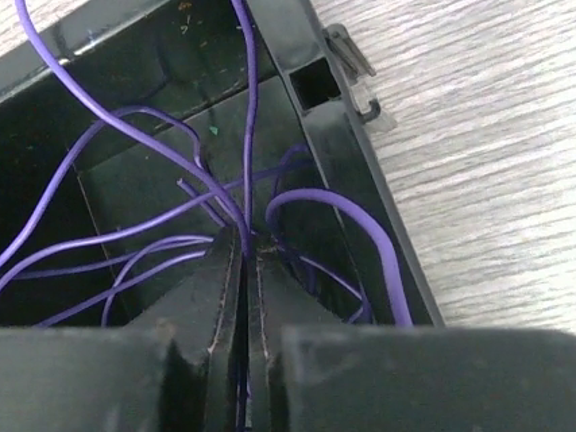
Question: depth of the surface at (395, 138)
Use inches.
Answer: 6.3 in

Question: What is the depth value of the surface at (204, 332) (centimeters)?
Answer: 7.8 cm

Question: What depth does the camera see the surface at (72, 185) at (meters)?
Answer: 0.182 m

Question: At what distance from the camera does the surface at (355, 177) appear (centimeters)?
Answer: 8.8 cm

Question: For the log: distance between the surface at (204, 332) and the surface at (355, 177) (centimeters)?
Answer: 3.5 cm

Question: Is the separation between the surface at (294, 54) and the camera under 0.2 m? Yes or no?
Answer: yes

